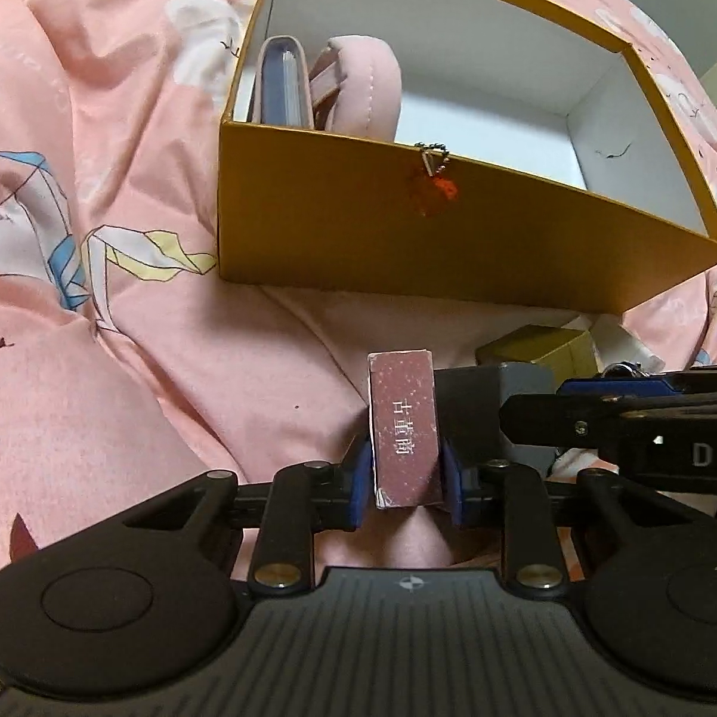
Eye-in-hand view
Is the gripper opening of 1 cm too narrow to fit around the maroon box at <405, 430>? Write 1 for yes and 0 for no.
1
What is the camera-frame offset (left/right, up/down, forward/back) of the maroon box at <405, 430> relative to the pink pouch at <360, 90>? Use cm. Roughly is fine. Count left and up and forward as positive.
[-2, -12, -1]
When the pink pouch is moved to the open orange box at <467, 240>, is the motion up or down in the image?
down
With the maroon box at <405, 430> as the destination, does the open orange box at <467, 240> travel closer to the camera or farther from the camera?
closer
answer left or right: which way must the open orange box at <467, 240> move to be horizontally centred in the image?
left
